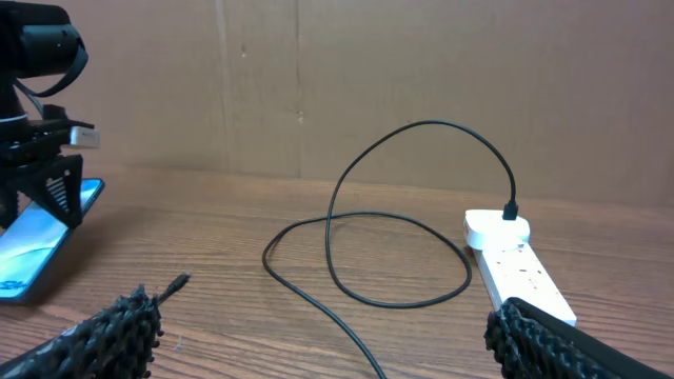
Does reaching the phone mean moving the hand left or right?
left
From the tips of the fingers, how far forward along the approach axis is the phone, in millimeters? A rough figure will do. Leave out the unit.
229
